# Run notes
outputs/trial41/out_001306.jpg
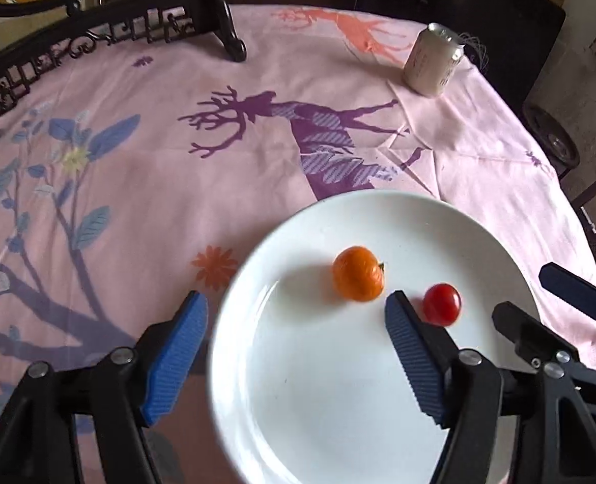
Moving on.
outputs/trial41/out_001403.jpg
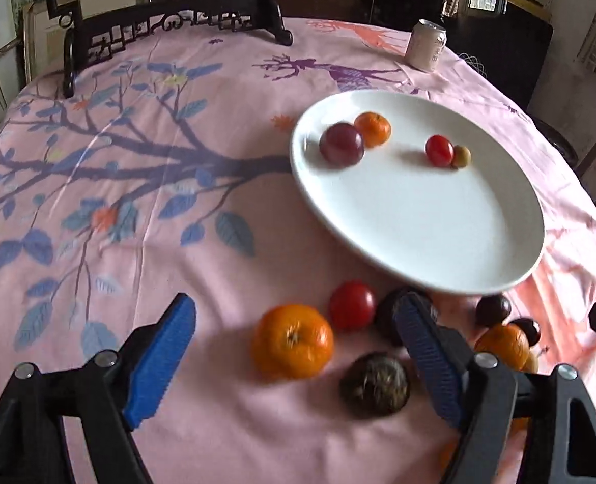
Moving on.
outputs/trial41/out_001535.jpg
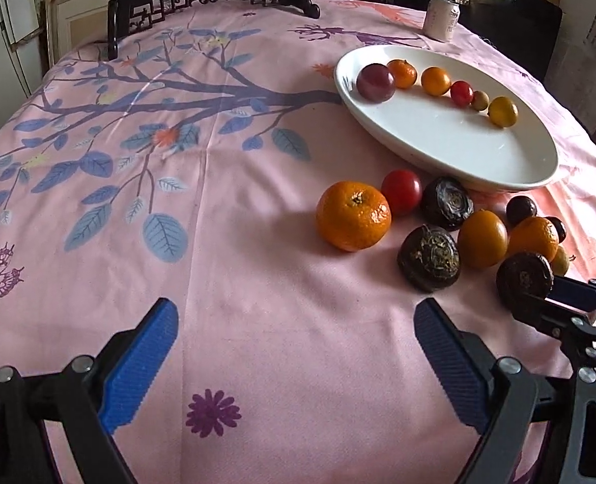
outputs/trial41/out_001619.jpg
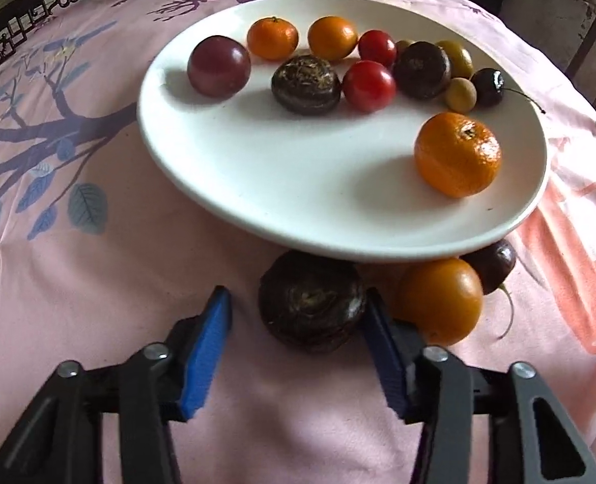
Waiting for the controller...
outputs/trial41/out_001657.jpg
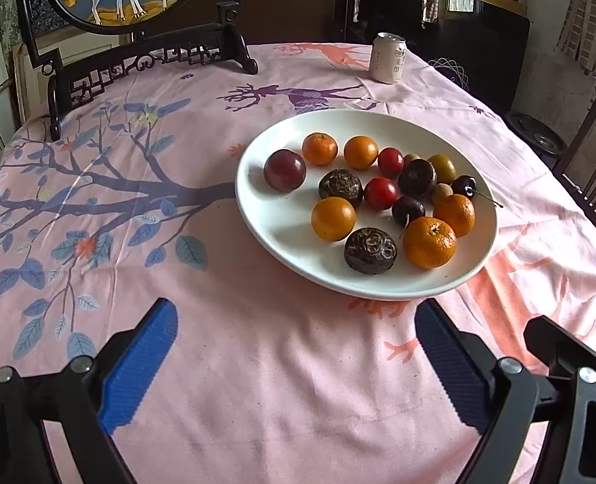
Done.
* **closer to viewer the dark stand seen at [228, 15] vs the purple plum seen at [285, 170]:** the purple plum
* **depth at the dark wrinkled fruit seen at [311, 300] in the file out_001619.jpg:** 0.108 m
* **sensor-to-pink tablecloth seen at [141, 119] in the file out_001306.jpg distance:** 0.266 m
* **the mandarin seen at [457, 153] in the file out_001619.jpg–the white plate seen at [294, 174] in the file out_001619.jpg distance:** 0.079 m
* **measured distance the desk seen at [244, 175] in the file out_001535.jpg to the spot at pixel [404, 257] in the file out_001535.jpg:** 0.128 m
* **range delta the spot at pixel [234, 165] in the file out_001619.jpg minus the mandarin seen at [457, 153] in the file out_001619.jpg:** 0.027 m
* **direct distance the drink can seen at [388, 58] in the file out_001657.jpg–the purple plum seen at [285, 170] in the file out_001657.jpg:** 0.373 m
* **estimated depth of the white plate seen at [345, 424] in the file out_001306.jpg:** 0.180 m
